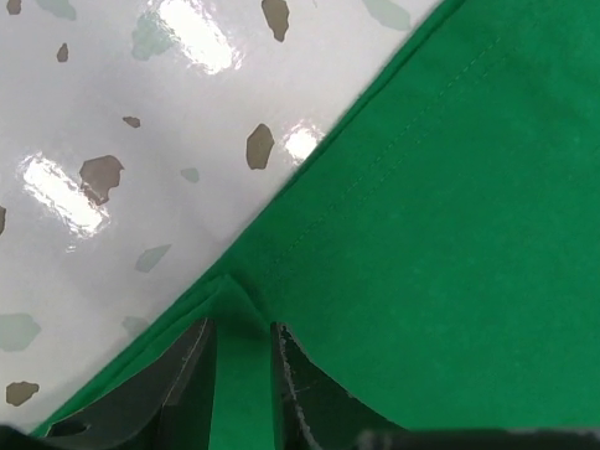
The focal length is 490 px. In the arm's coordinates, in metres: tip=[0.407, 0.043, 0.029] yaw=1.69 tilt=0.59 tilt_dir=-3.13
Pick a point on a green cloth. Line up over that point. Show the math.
Green cloth: at (456, 257)
Where the gripper would land: (240, 313)
Offset right in the image: about 0.074 m
Offset up in the image: about 0.017 m
Image right, in the arm's axes = (cos(yaw), sin(yaw)) = (cos(1.69), sin(1.69)) = (-0.119, 0.993)
Image up, in the arm's axes = (-sin(yaw), cos(yaw)) = (-0.993, -0.119)
Move = offset right * image right + offset up * image up = 0.074 * (-0.119, 0.993) + 0.017 * (-0.993, -0.119) = (-0.026, 0.071) m
New position = tip + move = (0.407, 0.043) + (-0.026, 0.071) = (0.381, 0.114) m
Length of the move = sqrt((-0.026)^2 + 0.071^2) = 0.076 m
Already lined up (within 0.02 m)? 0.076 >= 0.02, so no
